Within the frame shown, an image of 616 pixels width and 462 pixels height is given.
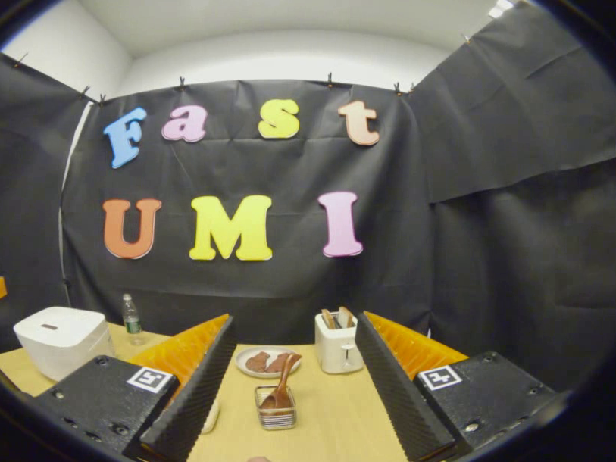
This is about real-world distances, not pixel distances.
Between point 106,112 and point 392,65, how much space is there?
7.009ft

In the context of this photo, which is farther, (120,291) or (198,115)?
(198,115)

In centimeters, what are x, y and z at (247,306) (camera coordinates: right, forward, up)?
(-24.5, 93.9, -35.5)

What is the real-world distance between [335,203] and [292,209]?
183mm

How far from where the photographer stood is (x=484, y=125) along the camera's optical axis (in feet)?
2.22

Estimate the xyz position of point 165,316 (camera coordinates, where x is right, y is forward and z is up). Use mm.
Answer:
(-614, 876, -434)

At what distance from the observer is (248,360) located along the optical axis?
2.175 ft

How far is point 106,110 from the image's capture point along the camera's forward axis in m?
0.90

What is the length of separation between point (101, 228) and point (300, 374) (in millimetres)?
1101

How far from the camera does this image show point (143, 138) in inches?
37.32

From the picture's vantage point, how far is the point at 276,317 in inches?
37.36

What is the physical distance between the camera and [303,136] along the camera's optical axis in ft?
3.56

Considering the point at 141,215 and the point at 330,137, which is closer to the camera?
the point at 141,215

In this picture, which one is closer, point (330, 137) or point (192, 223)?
point (192, 223)

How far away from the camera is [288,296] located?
0.96 metres

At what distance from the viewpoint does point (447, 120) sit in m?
0.89

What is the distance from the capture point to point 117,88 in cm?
125.8

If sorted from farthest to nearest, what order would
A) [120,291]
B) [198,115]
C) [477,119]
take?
[198,115] → [120,291] → [477,119]

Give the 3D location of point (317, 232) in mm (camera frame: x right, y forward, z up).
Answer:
(41, 1006, -6)

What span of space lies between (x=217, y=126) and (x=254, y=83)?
1.266 feet

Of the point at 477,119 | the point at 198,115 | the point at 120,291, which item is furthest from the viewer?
the point at 198,115

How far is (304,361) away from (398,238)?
695 millimetres

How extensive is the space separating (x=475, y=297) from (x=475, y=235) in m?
0.27
